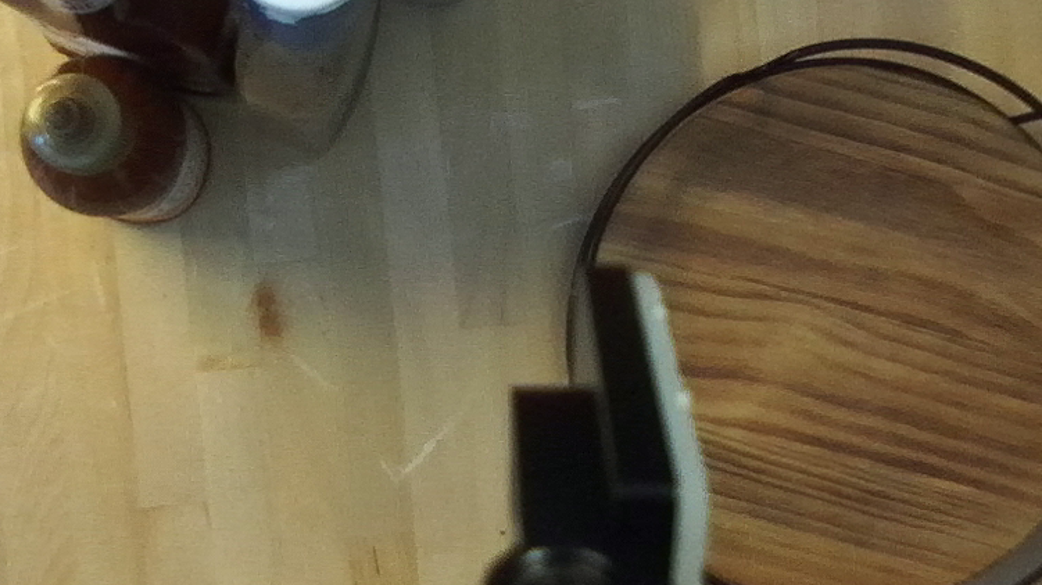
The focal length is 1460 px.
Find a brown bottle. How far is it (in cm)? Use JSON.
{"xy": [117, 154], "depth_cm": 46.6}
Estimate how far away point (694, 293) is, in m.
0.602
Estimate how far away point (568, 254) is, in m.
0.624
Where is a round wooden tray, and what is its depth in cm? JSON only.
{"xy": [848, 216], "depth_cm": 60.7}
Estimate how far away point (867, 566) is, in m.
0.607
